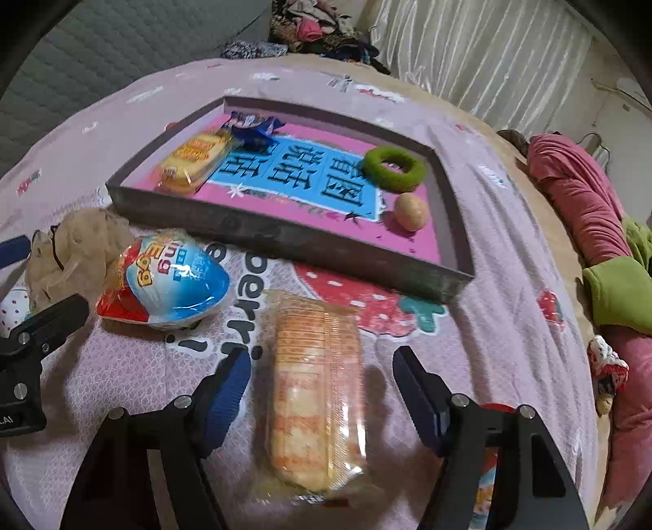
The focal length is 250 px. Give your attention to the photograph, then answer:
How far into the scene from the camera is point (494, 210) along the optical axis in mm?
289

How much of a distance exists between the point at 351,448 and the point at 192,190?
0.676ft

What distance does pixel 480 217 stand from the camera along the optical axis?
26.2 cm

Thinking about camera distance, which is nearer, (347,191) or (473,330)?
(473,330)

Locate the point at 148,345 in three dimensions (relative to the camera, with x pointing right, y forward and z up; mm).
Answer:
(-96, 111, -33)

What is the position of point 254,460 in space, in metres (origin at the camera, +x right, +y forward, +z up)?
(-0.031, 0.091, -0.080)

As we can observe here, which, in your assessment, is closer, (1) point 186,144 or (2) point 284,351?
(2) point 284,351

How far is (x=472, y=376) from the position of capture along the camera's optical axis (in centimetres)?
14.2

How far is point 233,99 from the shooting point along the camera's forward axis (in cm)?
26.3

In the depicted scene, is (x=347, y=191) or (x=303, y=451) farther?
(x=347, y=191)

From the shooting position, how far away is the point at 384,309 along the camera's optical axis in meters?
0.164

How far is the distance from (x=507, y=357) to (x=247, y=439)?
19.1 centimetres

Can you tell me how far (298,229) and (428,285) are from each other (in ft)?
0.325

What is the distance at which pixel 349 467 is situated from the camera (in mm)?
77

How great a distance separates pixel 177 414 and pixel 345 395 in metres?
0.064

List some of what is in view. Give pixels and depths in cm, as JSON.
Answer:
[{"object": "strawberry-print cover", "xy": [509, 285], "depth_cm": 20.4}, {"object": "wrapped biscuit pack", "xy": [313, 391], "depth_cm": 9.3}, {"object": "blue egg wrapper", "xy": [175, 281], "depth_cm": 9.9}, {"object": "box tray", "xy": [285, 241], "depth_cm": 15.9}]

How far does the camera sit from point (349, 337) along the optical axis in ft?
0.362

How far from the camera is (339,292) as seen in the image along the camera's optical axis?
16.5 cm
